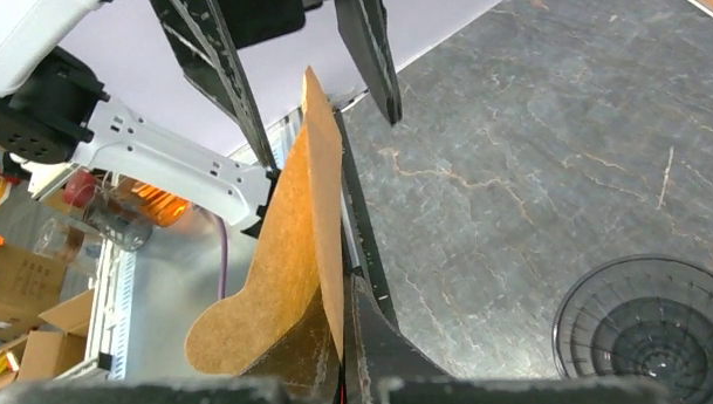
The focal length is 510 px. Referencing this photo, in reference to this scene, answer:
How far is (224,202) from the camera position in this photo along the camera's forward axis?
0.54 metres

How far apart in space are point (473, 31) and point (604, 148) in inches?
11.55

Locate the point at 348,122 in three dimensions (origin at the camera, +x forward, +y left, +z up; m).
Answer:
(0.804, 0.013, 0.125)

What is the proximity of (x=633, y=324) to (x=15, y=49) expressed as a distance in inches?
18.57

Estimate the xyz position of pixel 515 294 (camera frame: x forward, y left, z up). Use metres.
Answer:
(0.516, -0.164, -0.095)

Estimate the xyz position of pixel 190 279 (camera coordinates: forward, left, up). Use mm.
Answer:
(840, 279, -130)

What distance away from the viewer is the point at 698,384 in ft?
0.98

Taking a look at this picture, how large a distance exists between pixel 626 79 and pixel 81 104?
0.56 metres

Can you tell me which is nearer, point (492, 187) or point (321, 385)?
point (321, 385)

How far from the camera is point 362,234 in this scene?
26.56 inches

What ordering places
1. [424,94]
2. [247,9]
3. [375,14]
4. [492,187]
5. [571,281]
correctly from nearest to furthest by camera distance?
[375,14], [247,9], [571,281], [492,187], [424,94]

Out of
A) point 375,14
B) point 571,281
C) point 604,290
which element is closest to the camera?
point 375,14

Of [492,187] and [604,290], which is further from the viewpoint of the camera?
[492,187]

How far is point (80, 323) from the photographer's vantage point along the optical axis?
1351 mm

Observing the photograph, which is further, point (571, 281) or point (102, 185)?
point (102, 185)

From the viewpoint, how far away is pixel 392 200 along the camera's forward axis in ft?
2.21

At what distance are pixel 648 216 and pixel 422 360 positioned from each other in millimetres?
478

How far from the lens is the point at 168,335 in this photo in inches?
31.48

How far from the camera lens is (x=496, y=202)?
0.58m

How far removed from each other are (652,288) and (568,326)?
56mm

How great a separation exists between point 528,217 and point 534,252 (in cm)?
4.2

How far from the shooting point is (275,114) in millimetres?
899

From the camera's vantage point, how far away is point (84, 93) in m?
0.47
